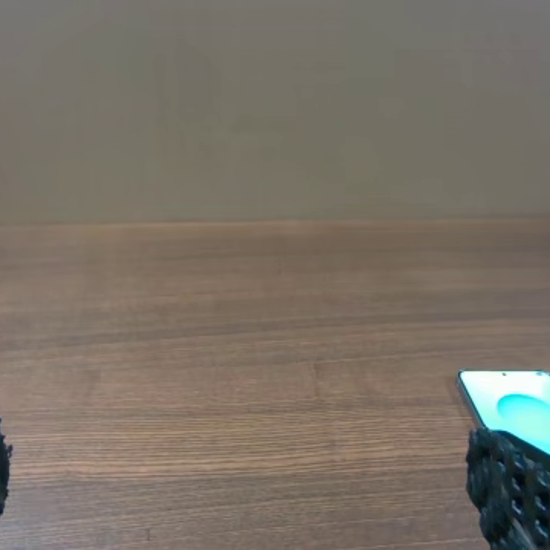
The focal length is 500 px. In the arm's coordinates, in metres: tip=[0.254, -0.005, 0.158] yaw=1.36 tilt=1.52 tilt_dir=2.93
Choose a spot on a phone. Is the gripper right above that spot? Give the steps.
Phone: at (520, 404)
Spot straight below the gripper: below the picture
Error right in the picture ~ 0.187 m
Error up in the picture ~ 0.185 m
Picture right, in the arm's axes = (cos(yaw), sin(yaw)) = (cos(1.36), sin(1.36)) = (0.209, 0.978)
Picture up, in the arm's axes = (-sin(yaw), cos(yaw)) = (-0.978, 0.209)
Move = error right * picture right + error up * picture up = 0.187 * (0.209, 0.978) + 0.185 * (-0.978, 0.209) = (-0.142, 0.222) m
Goal = tip + move = (0.254, -0.005) + (-0.142, 0.222) = (0.112, 0.217) m
Length of the move = sqrt((-0.142)**2 + 0.222**2) = 0.264 m
Lined up (within 0.02 m)? 0.264 >= 0.02, so no
